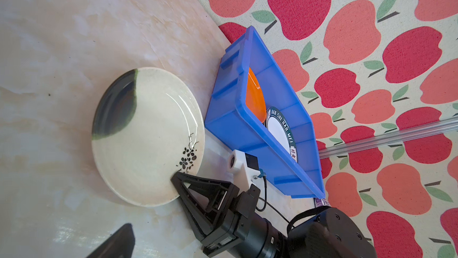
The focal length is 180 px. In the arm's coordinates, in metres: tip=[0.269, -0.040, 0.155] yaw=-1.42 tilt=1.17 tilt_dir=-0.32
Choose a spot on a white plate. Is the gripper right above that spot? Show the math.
White plate: at (148, 125)
Going straight down, the gripper lands at: (114, 233)
Offset right in the picture ≈ 0.009 m
Offset up in the picture ≈ 0.118 m
Picture right, in the arm's axes = (cos(yaw), sin(yaw)) = (cos(-1.42), sin(-1.42)) = (0.150, -0.989)
Picture up, in the arm's axes = (-sin(yaw), cos(yaw)) = (0.989, 0.150)
Move = offset right × picture right + offset up × picture up = 0.009 × (0.150, -0.989) + 0.118 × (0.989, 0.150) = (0.118, 0.009) m
Goal = tip + move = (0.269, -0.040) + (0.118, 0.009) = (0.387, -0.031) m
Length of the move = √(0.118² + 0.009²) = 0.118 m
Lined up (within 0.02 m)? 0.118 ≥ 0.02, so no
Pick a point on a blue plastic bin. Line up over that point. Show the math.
Blue plastic bin: at (231, 123)
Going straight down, the gripper lands at: (114, 233)
Offset right in the picture ≈ 0.122 m
Offset up in the picture ≈ 0.148 m
Picture right, in the arm's axes = (cos(yaw), sin(yaw)) = (cos(-1.42), sin(-1.42)) = (0.150, -0.989)
Picture up, in the arm's axes = (-sin(yaw), cos(yaw)) = (0.989, 0.150)
Move = offset right × picture right + offset up × picture up = 0.122 × (0.150, -0.989) + 0.148 × (0.989, 0.150) = (0.165, -0.098) m
Goal = tip + move = (0.269, -0.040) + (0.165, -0.098) = (0.434, -0.138) m
Length of the move = √(0.165² + (-0.098)²) = 0.192 m
Lined up before the move (within 0.02 m)? 0.192 ≥ 0.02, so no
